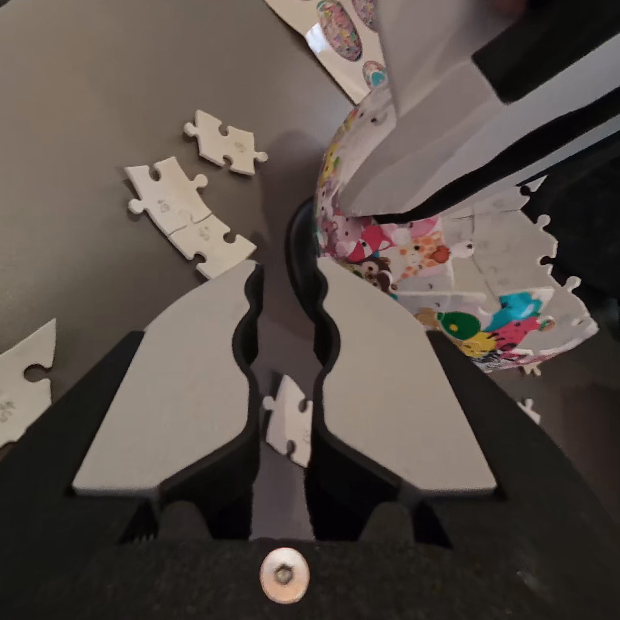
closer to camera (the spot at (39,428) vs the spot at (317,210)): spot at (39,428)
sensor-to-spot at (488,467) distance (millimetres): 68
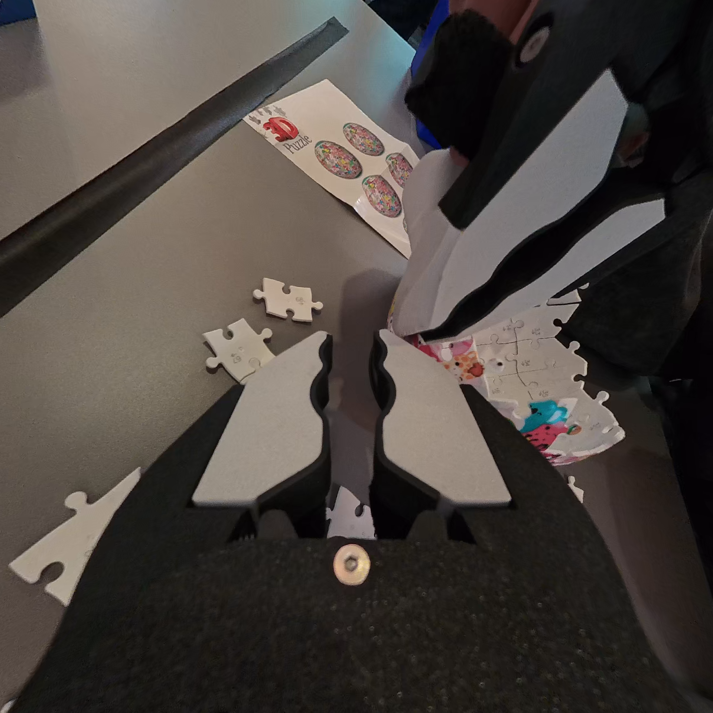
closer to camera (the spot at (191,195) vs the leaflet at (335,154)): spot at (191,195)
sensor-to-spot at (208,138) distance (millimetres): 207
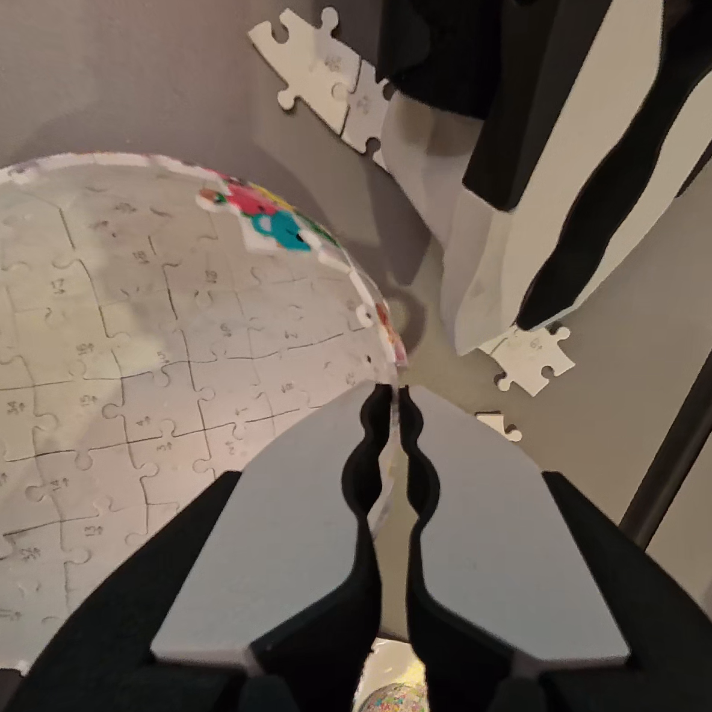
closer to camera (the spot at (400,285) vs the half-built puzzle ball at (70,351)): half-built puzzle ball at (70,351)
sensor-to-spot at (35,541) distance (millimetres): 149
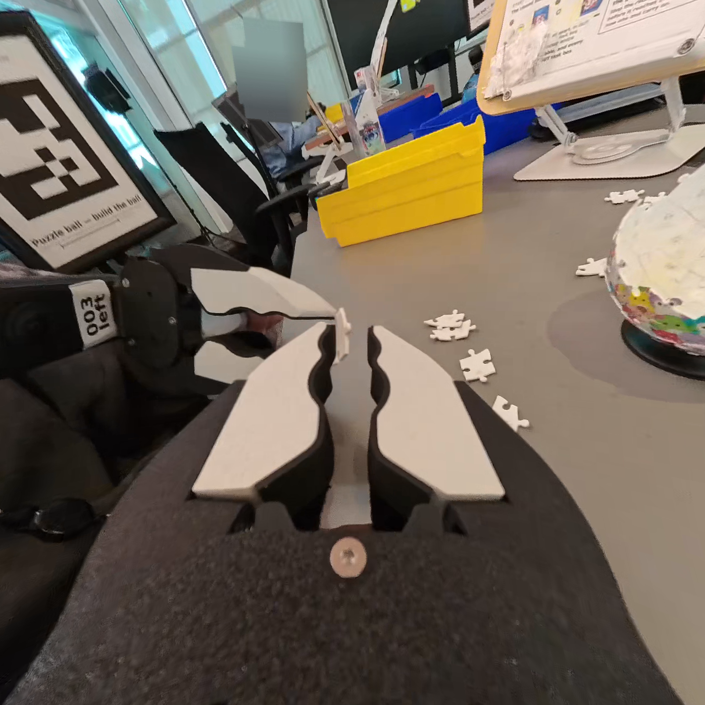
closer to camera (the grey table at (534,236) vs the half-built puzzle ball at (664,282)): half-built puzzle ball
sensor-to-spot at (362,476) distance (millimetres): 232
